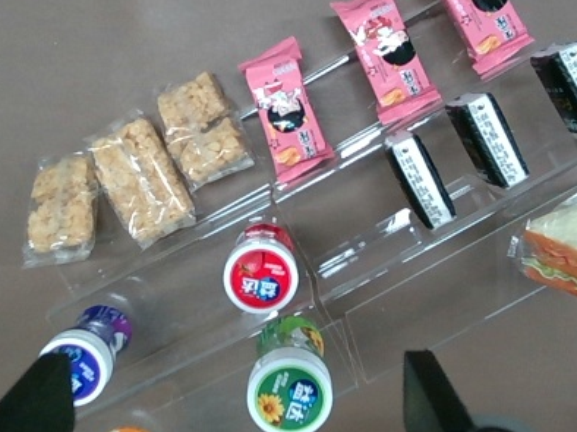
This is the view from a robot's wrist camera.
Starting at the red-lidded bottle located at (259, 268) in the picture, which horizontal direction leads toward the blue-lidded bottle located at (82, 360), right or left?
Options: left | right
left
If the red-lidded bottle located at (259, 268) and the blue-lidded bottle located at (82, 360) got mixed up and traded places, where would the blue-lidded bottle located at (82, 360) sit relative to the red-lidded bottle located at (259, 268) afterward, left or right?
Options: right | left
right
